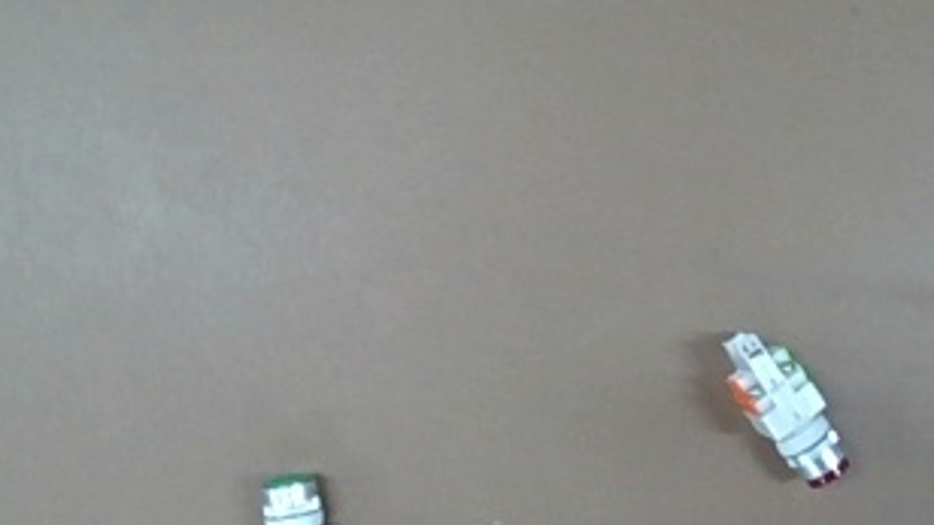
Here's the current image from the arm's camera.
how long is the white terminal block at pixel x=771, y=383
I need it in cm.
8.6 cm
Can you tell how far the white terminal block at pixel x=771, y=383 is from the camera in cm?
56.3 cm
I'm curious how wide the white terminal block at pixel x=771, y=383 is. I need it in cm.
3.5 cm
